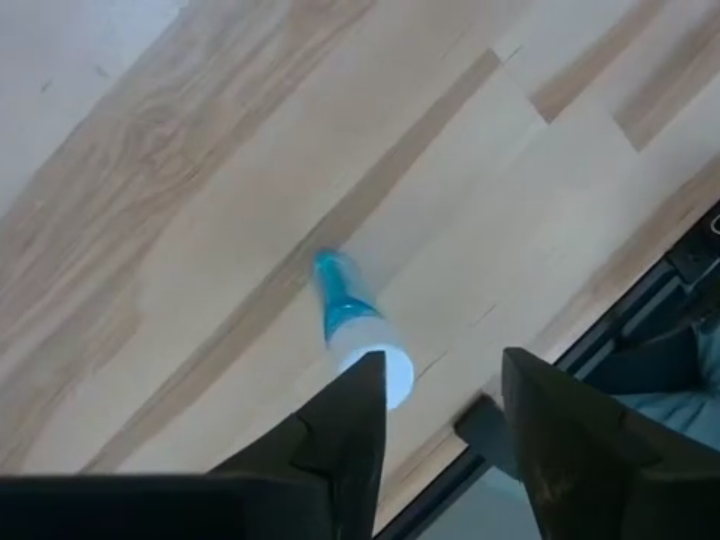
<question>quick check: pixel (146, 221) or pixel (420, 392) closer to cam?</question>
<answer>Pretty sure it's pixel (146, 221).</answer>
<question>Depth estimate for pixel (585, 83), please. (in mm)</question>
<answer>Approximately 212 mm.</answer>
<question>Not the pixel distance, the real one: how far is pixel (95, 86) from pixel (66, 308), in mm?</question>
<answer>roughly 88 mm</answer>
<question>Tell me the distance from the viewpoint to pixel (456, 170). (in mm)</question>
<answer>Somewhere near 214 mm.</answer>
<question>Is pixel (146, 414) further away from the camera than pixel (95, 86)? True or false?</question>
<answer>true</answer>
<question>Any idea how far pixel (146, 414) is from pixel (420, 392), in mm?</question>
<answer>I'd say 127 mm.</answer>
